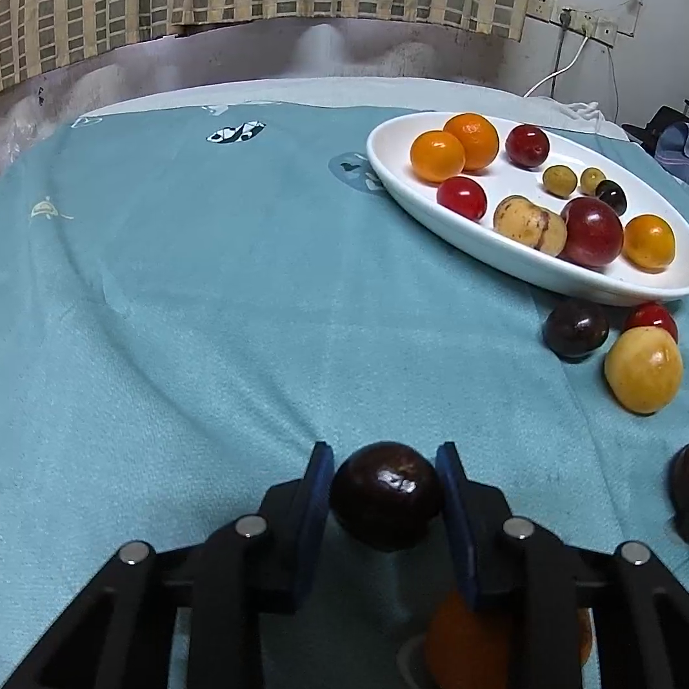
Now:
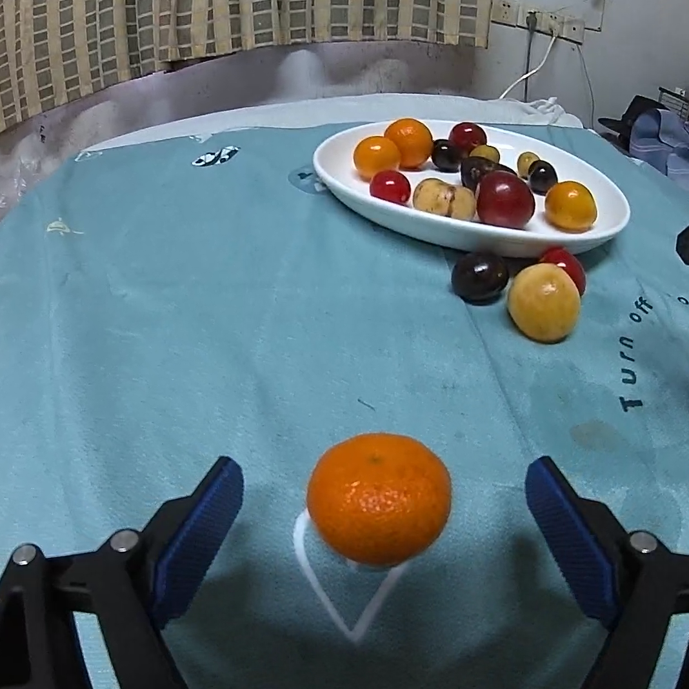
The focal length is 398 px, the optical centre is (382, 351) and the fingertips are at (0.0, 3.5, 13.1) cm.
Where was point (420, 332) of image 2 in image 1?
[519, 403]
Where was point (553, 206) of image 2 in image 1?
[634, 240]
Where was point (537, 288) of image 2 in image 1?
[648, 358]
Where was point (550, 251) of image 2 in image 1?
[648, 306]
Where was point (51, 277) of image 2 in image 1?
[36, 275]
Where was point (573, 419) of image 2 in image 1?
[666, 511]
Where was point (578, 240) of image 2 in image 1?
[671, 292]
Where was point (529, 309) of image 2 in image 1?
[636, 382]
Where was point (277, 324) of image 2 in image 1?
[341, 381]
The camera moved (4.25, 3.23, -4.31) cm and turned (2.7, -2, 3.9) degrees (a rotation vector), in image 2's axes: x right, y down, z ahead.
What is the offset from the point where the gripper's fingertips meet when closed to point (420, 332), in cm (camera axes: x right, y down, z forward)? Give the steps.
In image 1: (519, 403)
Lens distortion: small
Without the rotation = (519, 403) rotated by (-2.7, 2, -3.9) degrees = (540, 413)
Shift in x = 540 - 420 = 120 px
Pixels from centre = 540 - 382 = 158 px
Depth = (focal length * move right - pixels from centre * move ahead) / shift = (398 * 4.25 - 158 * (-4.31)) / 120 = (1691.5 - (-680.98)) / 120 = 2372.48 / 120 = 19.8 cm
Right of the camera = (x - centre x) * depth / focal length = (420 - 382) * 19.8 / 398 = 1.9 cm
Down from the camera = (y - centre y) * depth / focal length = (332 - 351) * 19.8 / 398 = -0.9 cm
Offset = (right, down, depth) - fingertips = (1.9, -0.9, 19.8) - (0.0, 3.5, 13.1) = (1.9, -4.4, 6.7) cm
Between the fingers? no
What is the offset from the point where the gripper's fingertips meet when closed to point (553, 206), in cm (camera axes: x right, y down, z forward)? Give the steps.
In image 1: (634, 240)
Lens distortion: too large to triangulate
Depth ~ 25.4 cm
Right of the camera ~ 12.3 cm
Down from the camera ~ -10.5 cm
Offset = (right, down, depth) - fingertips = (12.3, -10.5, 25.4) - (0.0, 3.5, 13.1) = (12.3, -14.0, 12.3) cm
Between the fingers? no
